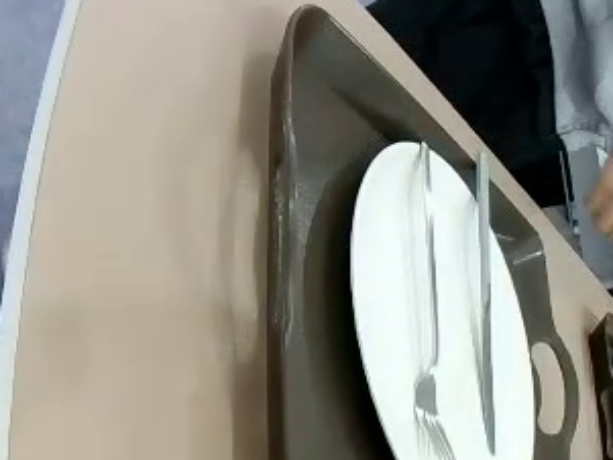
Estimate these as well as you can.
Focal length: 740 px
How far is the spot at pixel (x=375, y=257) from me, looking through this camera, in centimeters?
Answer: 40.0 centimeters
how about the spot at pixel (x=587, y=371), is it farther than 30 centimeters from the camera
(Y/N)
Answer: Y
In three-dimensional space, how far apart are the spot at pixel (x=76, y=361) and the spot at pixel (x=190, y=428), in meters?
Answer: 0.059 meters
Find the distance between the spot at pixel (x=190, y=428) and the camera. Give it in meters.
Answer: 0.281 meters
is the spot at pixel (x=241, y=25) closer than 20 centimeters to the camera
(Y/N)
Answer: N
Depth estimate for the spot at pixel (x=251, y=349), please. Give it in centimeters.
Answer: 32.8 centimeters
